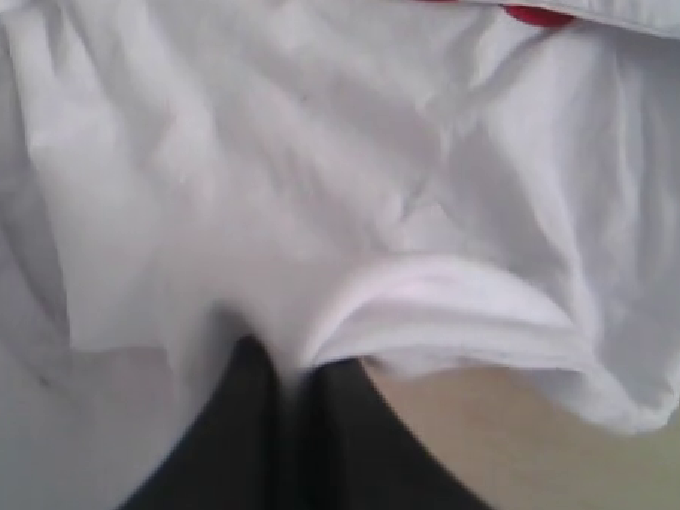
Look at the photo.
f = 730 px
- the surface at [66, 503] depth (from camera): 29.6 cm
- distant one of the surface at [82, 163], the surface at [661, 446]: the surface at [82, 163]
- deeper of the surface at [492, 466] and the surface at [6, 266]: the surface at [6, 266]
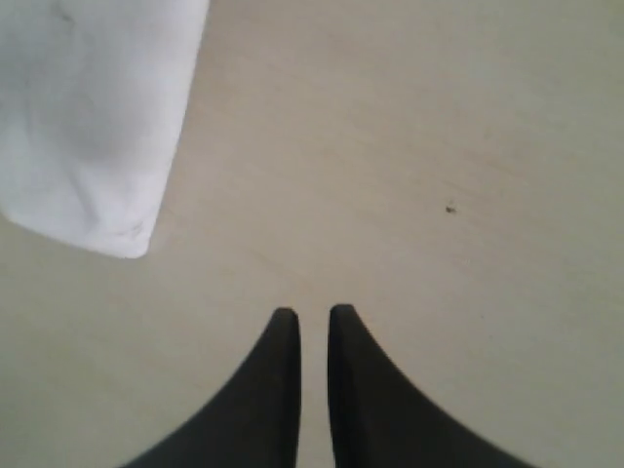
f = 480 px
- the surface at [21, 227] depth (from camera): 26.3 cm
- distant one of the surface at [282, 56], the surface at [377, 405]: the surface at [282, 56]
